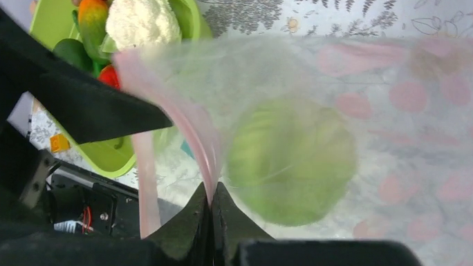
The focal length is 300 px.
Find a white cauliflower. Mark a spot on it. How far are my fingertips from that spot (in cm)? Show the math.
Where the fingertips would meet: at (212, 188), depth: about 14.9 cm
White cauliflower: at (142, 23), depth: about 38.6 cm
Forward = object depth - fingertip depth = 38.6 - 14.9 = 23.7 cm
Right of the fingertips: about -9.1 cm
Down from the fingertips: about -18.5 cm
Distance = sqrt(forward^2 + right^2 + down^2) = sqrt(23.7^2 + (-9.1)^2 + (-18.5)^2) = 31.4 cm
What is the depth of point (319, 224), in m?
0.34
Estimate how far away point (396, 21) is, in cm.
30.4
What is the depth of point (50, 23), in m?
0.54
